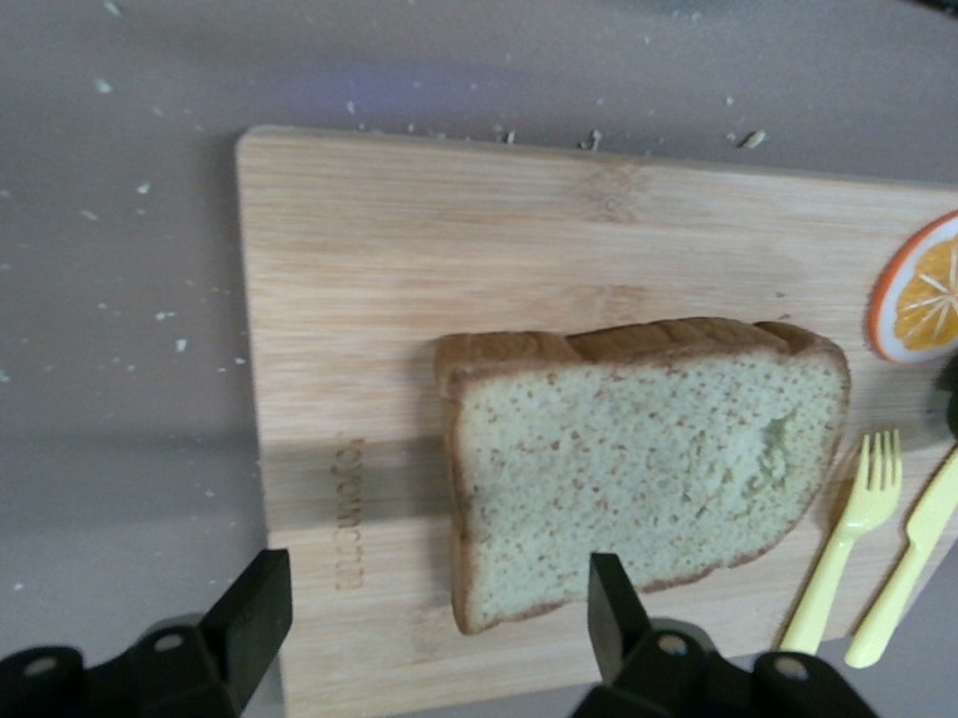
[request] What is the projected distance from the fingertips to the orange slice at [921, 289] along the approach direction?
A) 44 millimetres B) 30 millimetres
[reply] A
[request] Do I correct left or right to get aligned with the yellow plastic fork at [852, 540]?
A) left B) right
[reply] B
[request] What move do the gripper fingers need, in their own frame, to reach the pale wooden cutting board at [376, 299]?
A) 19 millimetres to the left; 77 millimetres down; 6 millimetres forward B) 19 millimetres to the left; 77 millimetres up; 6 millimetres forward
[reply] B
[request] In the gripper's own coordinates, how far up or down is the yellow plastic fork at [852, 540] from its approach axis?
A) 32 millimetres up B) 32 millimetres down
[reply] B
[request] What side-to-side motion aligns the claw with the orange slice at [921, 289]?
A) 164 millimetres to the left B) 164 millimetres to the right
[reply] B
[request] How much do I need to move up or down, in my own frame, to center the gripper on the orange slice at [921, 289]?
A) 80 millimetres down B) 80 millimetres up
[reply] B
